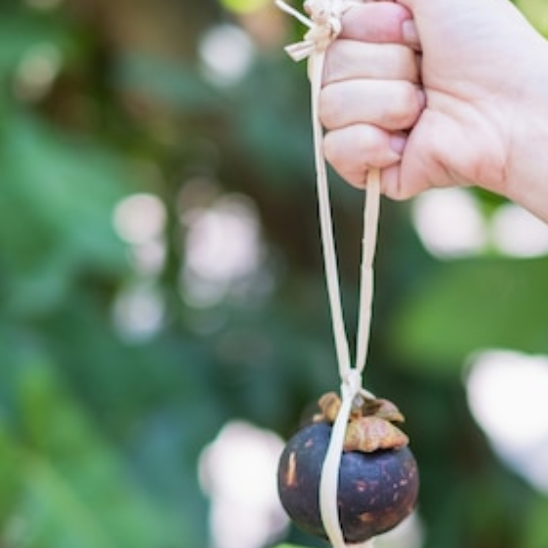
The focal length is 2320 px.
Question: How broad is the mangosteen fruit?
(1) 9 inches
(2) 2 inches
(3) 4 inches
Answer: 2

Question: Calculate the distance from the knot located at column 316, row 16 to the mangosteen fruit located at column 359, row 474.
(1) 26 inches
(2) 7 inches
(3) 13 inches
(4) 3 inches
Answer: 2

